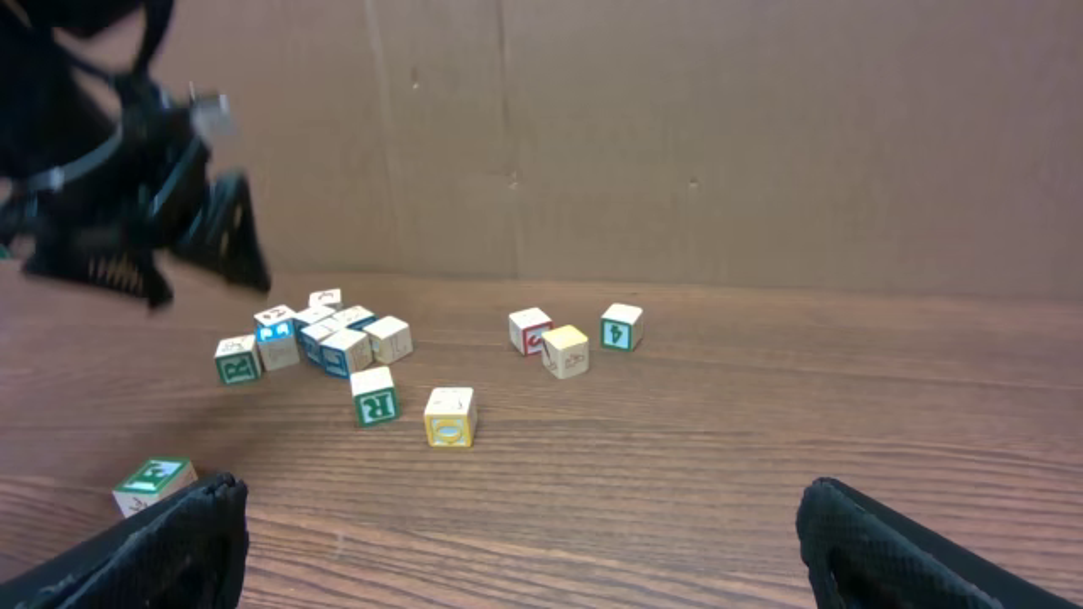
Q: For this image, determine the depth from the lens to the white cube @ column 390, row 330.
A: I'd say 48.5 cm.
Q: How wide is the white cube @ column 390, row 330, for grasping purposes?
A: 3.6 cm
